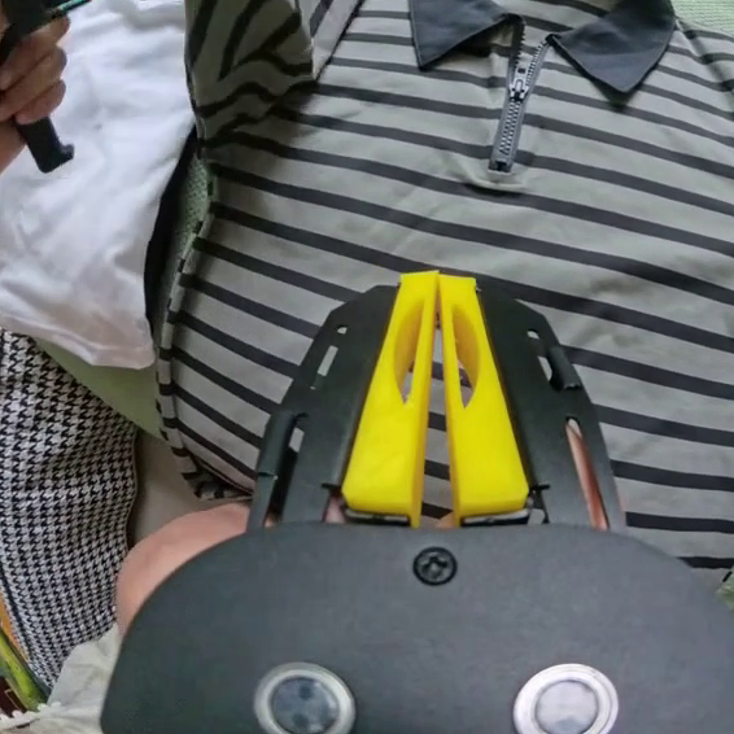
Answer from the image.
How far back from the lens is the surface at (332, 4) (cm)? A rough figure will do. 24 cm
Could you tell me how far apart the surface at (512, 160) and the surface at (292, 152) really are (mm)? 182 mm
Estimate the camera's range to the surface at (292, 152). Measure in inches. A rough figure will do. 11 in
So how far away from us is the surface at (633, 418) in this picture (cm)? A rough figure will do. 20 cm
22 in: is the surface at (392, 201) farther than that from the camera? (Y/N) N
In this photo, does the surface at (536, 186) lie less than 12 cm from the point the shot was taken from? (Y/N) N
